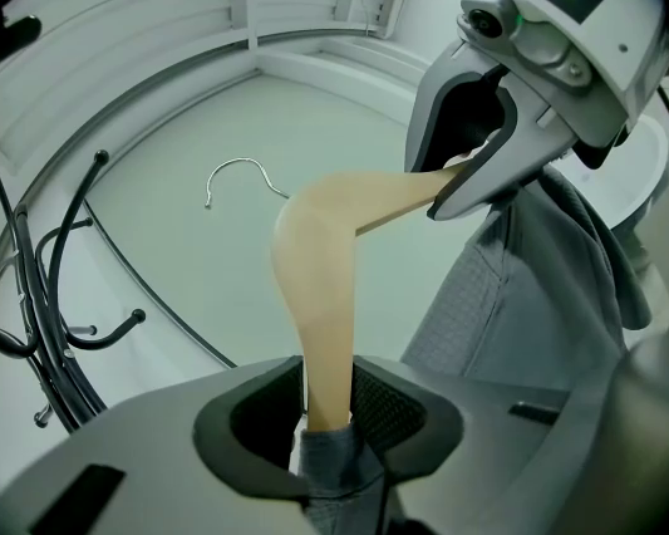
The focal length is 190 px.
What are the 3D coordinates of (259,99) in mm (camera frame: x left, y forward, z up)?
(492, 956, 1128)

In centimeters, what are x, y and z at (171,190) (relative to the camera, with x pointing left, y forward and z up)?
(72.5, 64.0, 34.6)

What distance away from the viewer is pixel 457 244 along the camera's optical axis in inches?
31.09

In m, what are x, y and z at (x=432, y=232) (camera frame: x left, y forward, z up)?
(-0.439, 0.791, 0.153)

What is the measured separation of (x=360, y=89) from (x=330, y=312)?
1.546 metres

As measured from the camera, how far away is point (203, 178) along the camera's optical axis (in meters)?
0.691

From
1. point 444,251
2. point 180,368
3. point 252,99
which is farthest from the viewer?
point 252,99

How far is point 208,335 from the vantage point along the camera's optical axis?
1.682ft

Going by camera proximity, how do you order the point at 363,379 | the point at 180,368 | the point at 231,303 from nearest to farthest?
the point at 363,379 < the point at 180,368 < the point at 231,303

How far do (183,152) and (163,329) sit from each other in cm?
87.6

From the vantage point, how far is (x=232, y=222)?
65.5 centimetres

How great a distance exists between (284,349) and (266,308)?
0.473ft

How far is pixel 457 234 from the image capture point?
812 mm

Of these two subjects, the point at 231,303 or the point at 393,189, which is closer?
the point at 393,189

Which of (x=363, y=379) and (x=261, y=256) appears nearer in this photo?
(x=363, y=379)

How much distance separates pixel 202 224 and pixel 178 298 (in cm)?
29.4

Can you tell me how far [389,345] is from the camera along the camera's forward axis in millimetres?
601

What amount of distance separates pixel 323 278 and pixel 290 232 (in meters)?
0.036

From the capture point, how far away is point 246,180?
72.9 centimetres

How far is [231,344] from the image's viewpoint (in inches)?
20.52

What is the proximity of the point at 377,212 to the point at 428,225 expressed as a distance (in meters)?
0.814

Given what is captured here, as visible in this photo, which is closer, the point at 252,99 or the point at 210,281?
the point at 210,281

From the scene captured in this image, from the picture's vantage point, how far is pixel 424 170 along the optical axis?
12.5cm
